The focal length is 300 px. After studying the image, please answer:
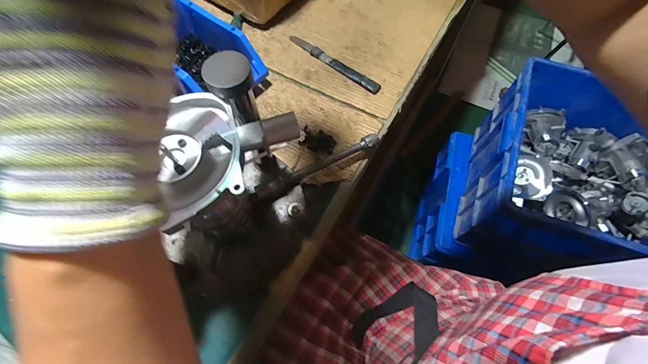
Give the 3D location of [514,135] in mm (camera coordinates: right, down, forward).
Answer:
(401, -97, 622)

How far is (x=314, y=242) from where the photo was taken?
1.245 feet

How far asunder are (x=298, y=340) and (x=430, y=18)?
0.590m

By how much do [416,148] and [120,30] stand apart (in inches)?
48.85

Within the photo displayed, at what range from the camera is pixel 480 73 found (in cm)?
153.2

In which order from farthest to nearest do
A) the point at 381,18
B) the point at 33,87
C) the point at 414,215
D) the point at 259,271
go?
the point at 414,215
the point at 381,18
the point at 259,271
the point at 33,87

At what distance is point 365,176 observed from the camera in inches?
45.54

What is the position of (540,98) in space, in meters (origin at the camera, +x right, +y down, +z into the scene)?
(0.569, -0.220, 0.776)

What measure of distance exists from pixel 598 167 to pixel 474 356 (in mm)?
815

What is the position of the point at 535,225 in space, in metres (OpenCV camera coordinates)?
(0.405, 0.084, 0.569)

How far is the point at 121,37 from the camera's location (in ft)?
0.293

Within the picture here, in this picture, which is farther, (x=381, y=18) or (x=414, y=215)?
(x=414, y=215)

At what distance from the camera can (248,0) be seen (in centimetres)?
49.7

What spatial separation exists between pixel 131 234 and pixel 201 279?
266mm

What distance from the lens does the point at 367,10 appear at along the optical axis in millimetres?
572

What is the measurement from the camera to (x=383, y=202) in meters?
1.159

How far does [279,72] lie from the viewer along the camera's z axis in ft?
1.642

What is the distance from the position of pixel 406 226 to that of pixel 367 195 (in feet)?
0.621

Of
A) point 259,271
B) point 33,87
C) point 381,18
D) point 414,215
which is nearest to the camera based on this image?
point 33,87

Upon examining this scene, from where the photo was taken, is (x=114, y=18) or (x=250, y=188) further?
(x=250, y=188)

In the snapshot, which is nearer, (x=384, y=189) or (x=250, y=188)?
(x=250, y=188)

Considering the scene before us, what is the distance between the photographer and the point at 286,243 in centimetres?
36.2

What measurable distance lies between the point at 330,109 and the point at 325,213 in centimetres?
17.0
